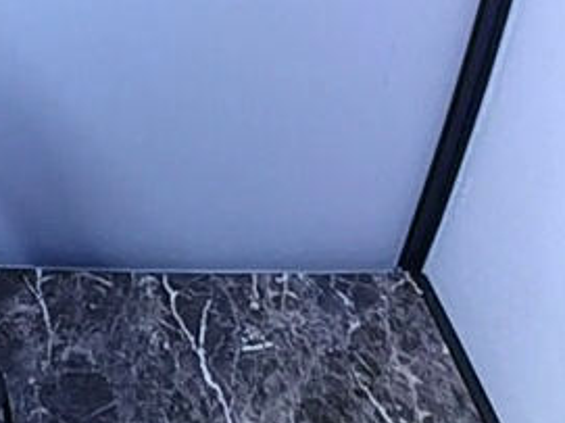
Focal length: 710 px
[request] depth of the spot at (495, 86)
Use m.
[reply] 0.869 meters
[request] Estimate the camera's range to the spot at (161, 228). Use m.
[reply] 0.935 meters
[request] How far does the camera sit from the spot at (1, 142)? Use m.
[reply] 0.808 meters
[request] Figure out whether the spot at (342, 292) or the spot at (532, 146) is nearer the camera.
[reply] the spot at (532, 146)
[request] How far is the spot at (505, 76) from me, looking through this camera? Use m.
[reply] 0.847 meters
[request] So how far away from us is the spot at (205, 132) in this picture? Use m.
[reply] 0.864 meters
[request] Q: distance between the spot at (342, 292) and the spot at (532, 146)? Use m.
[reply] 0.317 meters
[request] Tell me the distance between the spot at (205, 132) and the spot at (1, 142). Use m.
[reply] 0.250 meters
